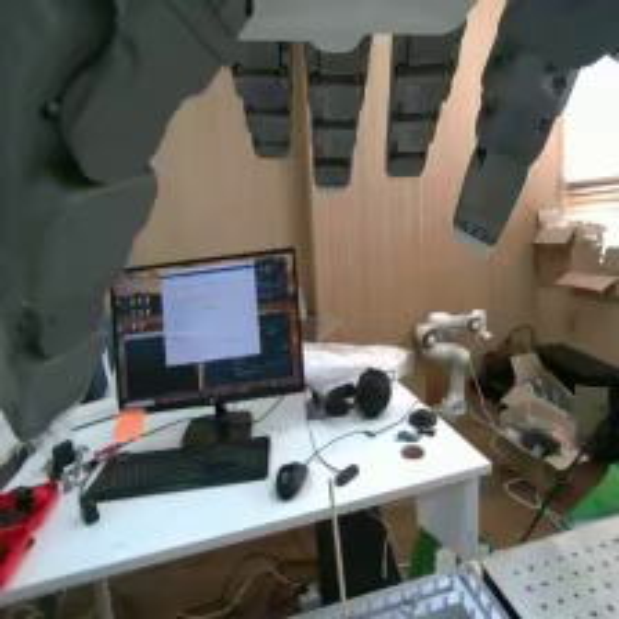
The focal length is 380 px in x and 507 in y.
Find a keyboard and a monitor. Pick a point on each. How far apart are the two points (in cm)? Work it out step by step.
Keyboard: pixel (122, 476), depth: about 89.7 cm
Monitor: pixel (216, 332), depth: about 108.4 cm
Gap across the image: about 30.7 cm
Depth gap = 108.4 - 89.7 = 18.7 cm
Total distance = sqrt(gap across the image^2 + depth gap^2) = sqrt(30.7^2 + 18.7^2) = 35.9 cm
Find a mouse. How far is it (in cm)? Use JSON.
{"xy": [291, 479], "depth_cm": 80.2}
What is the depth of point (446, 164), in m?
2.995
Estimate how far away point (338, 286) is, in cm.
278.2
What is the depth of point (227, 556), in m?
1.747
